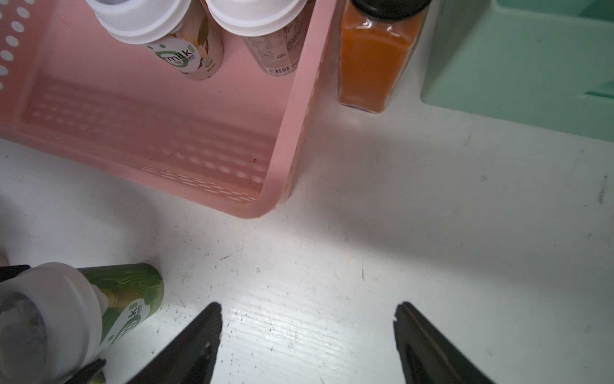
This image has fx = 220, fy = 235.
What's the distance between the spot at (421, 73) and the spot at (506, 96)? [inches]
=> 2.6in
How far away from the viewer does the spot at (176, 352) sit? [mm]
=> Depth: 66mm.
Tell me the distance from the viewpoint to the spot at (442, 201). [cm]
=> 17.8cm.
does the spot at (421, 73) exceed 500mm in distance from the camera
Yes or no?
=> No.
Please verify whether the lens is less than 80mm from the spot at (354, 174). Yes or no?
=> No.
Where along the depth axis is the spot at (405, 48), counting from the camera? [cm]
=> 11.5cm from the camera.
